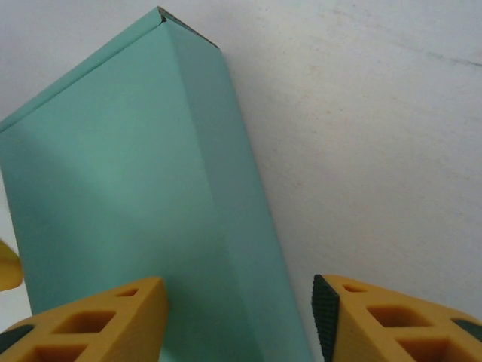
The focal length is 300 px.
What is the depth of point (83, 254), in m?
0.113
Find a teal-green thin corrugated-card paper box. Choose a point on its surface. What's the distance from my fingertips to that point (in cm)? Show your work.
Where the fingertips would meet: pixel (245, 292), depth ≈ 9.4 cm
Teal-green thin corrugated-card paper box: pixel (131, 177), depth ≈ 9.9 cm
Forward = object depth - fingertip depth = 9.9 - 9.4 = 0.5 cm
Right of the fingertips ≈ -3.8 cm
Down from the fingertips ≈ -3.7 cm
Straight-line distance = sqrt(forward^2 + right^2 + down^2) = sqrt(0.5^2 + (-3.8)^2 + (-3.7)^2) = 5.3 cm
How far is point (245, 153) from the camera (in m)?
0.116
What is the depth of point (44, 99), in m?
0.113
